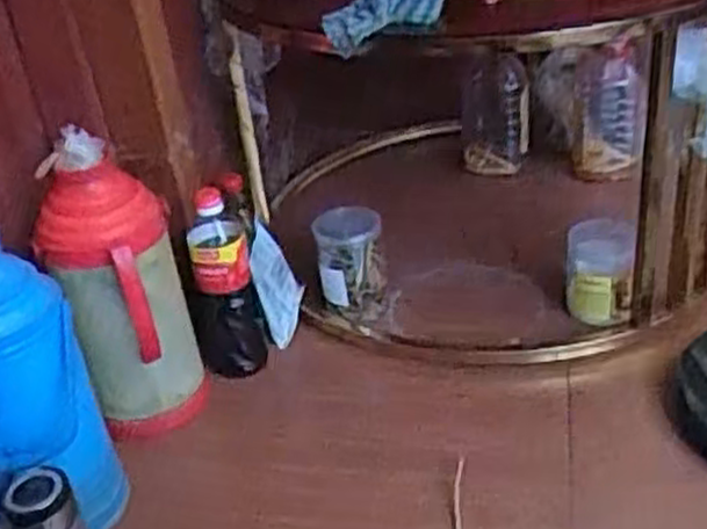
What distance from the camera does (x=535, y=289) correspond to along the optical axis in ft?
4.376

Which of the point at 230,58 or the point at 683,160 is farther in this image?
the point at 230,58

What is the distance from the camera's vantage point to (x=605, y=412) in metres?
1.134

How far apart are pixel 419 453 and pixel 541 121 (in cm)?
88.2

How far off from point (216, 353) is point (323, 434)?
0.589 feet

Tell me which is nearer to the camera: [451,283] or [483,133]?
[451,283]

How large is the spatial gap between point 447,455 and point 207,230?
41.4 centimetres

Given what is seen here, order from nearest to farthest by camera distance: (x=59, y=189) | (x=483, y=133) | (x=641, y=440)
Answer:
1. (x=59, y=189)
2. (x=641, y=440)
3. (x=483, y=133)

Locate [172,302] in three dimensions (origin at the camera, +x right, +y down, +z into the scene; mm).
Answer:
(-224, 47, 1121)

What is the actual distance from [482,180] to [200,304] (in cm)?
74.7

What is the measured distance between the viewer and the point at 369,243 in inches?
49.95

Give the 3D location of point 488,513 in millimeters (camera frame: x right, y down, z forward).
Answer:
(149, 276, 1012)

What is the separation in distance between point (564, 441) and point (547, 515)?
0.123 metres

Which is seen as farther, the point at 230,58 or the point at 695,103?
the point at 230,58

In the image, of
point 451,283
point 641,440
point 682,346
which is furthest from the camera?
point 451,283

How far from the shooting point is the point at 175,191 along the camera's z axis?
1.192 metres

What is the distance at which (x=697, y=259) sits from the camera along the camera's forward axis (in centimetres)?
128.9

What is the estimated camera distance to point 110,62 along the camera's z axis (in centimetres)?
110.0

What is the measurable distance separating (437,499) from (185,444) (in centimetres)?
32.2

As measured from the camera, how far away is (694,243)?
1273 mm

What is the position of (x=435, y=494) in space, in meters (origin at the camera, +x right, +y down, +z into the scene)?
(0.094, 0.264, 1.043)

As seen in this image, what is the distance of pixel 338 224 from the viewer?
1.261 metres

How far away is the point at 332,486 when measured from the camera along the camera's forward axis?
105.8 cm
